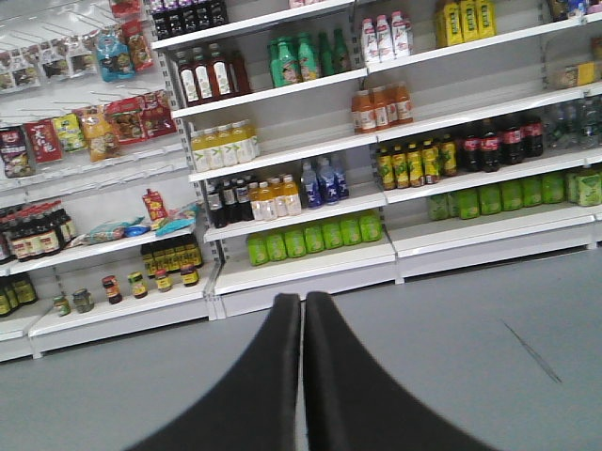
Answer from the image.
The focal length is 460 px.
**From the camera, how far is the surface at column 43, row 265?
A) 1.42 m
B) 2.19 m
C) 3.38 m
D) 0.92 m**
B)

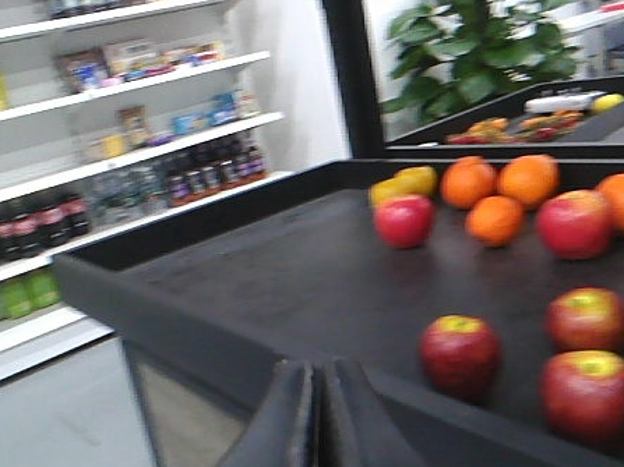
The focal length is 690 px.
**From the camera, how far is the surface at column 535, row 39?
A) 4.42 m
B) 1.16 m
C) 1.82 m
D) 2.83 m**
D)

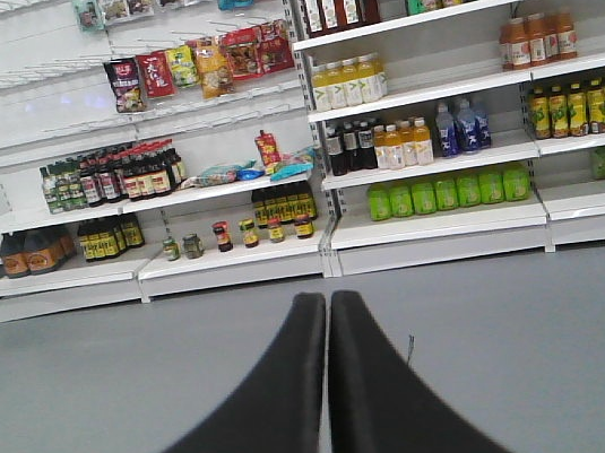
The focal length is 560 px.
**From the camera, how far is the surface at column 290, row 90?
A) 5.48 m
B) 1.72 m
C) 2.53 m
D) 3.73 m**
C)

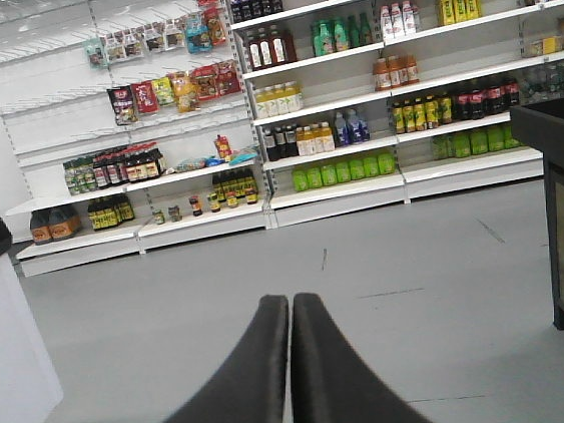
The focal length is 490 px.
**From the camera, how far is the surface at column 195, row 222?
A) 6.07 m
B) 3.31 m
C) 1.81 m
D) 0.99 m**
B)

